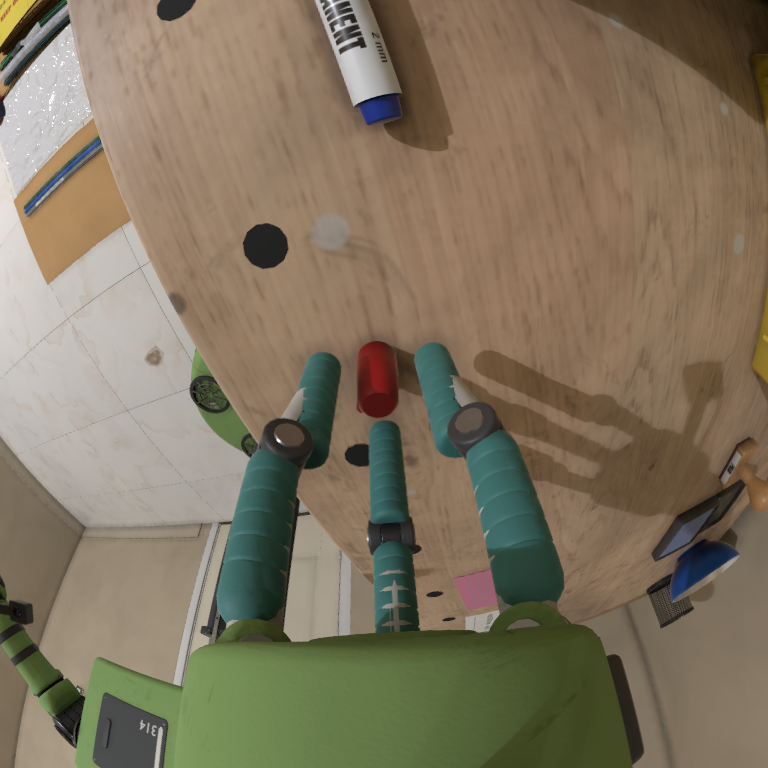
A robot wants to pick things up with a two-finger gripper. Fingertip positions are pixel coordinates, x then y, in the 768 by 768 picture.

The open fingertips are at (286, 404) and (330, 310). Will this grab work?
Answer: No

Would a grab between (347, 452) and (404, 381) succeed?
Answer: No

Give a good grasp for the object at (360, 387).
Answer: [[330, 367], [419, 365]]

